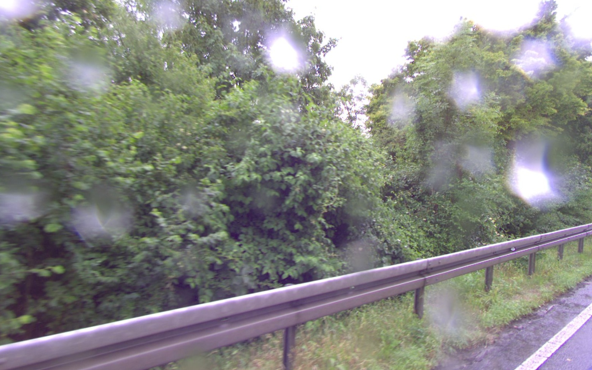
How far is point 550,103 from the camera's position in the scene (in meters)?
13.2

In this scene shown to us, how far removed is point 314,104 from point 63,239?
10.3 ft

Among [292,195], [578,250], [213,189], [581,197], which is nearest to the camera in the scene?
[213,189]

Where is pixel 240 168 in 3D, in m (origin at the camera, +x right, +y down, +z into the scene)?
(-0.64, -0.18, 4.37)

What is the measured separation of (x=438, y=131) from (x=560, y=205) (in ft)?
23.9

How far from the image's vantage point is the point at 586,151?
1931 cm

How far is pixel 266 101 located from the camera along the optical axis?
15.0 feet

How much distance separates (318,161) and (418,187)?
221 inches

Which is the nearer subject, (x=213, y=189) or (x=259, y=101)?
(x=213, y=189)

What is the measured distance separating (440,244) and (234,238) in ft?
16.2

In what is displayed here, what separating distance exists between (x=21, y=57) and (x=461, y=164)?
8.18 meters

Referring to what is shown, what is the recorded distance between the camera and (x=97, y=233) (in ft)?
11.9

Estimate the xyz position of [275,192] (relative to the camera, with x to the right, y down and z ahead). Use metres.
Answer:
(-0.28, 0.10, 5.15)

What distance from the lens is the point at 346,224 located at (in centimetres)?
572

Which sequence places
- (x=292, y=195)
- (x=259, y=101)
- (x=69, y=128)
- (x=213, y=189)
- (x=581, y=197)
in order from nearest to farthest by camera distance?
(x=69, y=128), (x=213, y=189), (x=292, y=195), (x=259, y=101), (x=581, y=197)

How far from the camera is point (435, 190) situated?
9.27 metres

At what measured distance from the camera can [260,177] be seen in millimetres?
4455

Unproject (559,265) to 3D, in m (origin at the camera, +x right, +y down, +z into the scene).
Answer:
(5.04, 1.49, 7.47)

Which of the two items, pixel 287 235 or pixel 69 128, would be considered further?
pixel 287 235

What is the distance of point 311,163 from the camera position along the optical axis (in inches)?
187

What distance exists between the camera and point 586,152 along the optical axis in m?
19.1

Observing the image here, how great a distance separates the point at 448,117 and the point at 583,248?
472 centimetres

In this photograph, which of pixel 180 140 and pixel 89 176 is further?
pixel 180 140
